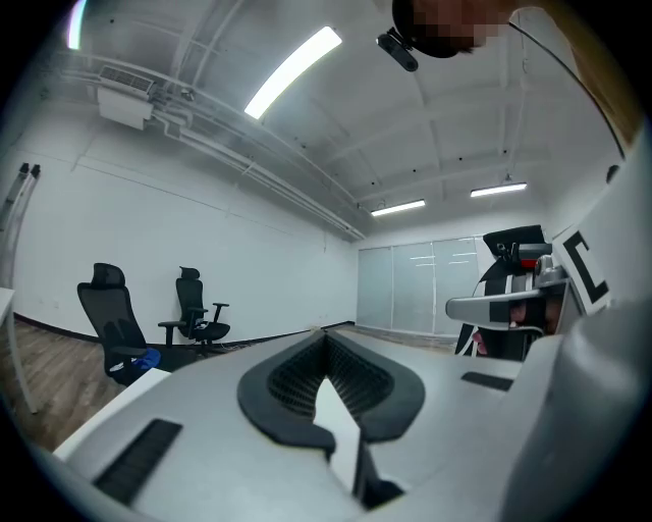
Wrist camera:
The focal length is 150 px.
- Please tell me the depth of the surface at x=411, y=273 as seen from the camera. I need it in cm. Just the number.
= 378.4
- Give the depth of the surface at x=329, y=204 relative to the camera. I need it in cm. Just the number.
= 390.2
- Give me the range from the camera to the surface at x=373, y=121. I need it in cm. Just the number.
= 203.3
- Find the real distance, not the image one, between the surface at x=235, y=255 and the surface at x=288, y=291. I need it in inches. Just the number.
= 49.1
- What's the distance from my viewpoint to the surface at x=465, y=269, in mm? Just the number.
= 2943
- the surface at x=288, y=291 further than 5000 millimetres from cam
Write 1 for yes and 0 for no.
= 0
